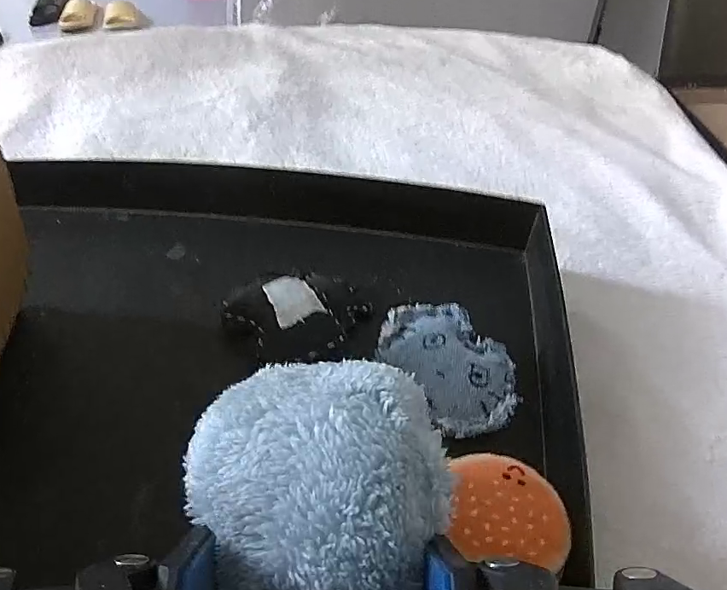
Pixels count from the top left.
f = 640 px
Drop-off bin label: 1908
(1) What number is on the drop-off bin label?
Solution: The drop-off bin label is 1908.
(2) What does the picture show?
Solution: A gripper is at a fluffy light-blue item over a black tray that also holds a blue denim piece with a face, an orange smiling item and a black stitched item, all on a white fuzzy cloth.
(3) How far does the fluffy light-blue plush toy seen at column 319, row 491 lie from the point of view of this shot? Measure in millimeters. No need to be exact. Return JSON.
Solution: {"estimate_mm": 112}
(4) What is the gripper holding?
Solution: A fluffy light-blue item
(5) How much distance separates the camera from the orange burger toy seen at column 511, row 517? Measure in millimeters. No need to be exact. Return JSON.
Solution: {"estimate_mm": 186}
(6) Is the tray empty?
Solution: No, it has items in it
